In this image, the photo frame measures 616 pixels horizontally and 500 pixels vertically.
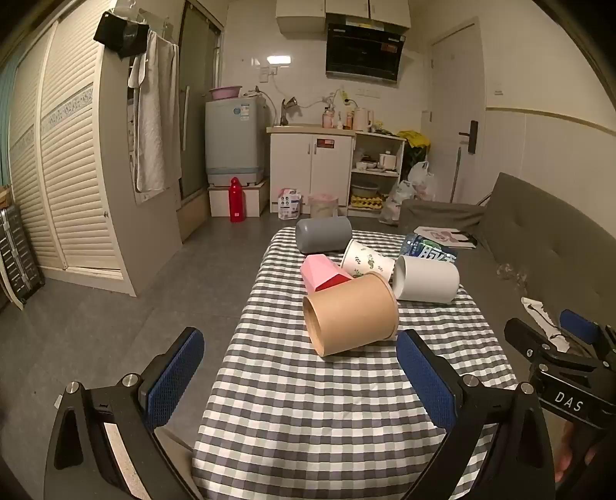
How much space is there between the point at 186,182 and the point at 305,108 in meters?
1.361

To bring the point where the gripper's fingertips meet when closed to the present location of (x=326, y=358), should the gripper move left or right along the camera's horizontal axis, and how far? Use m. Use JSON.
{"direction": "right", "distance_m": 0.032}

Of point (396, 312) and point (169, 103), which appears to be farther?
point (169, 103)

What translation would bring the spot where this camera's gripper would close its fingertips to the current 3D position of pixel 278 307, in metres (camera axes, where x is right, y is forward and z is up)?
(-0.029, 0.205, -0.028)

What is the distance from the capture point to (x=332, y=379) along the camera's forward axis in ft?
0.769

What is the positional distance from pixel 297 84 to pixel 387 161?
1.188 meters

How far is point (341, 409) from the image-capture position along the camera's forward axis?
0.659 ft

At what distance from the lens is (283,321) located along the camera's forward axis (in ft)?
1.024

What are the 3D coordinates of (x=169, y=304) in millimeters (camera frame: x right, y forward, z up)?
(-637, 1035, -203)

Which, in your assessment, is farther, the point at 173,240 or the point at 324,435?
the point at 173,240

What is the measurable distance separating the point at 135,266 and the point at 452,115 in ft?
8.257

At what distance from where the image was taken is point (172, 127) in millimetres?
1134

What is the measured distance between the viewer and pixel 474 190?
49.85 inches

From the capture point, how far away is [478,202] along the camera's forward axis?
48.37 inches

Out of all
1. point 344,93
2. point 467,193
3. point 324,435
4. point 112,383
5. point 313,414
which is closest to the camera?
point 324,435

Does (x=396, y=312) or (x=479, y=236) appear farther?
(x=479, y=236)

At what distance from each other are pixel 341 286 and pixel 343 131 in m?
1.907

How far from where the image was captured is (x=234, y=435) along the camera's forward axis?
0.561 feet

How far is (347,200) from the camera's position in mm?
2065

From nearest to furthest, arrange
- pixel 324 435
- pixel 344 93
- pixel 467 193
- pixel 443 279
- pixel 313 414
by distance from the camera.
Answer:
pixel 324 435, pixel 313 414, pixel 443 279, pixel 467 193, pixel 344 93

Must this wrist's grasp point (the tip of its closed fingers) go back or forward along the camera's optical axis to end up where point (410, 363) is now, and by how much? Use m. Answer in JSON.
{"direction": "back", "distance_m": 0.040}

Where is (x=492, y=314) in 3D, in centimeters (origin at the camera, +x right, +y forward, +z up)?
(65.5, 58.9, -17.4)

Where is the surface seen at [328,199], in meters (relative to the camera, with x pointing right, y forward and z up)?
(0.239, 1.841, 0.515)

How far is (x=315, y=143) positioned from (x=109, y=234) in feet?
5.464

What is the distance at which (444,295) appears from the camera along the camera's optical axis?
0.317 m

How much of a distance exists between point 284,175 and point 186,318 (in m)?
1.486

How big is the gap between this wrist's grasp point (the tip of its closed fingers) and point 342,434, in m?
0.140
